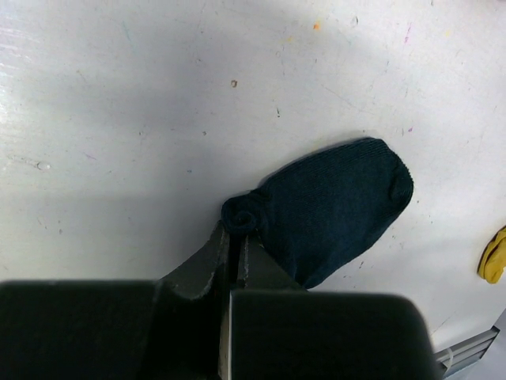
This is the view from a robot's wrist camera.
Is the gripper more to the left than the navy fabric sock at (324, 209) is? yes
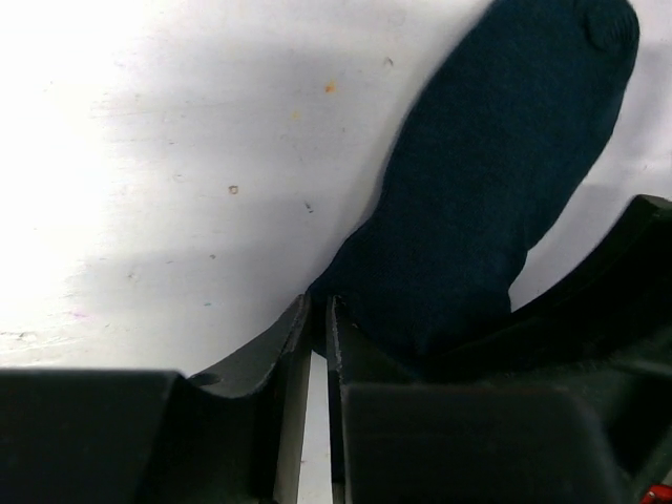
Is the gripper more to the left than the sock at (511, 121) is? yes
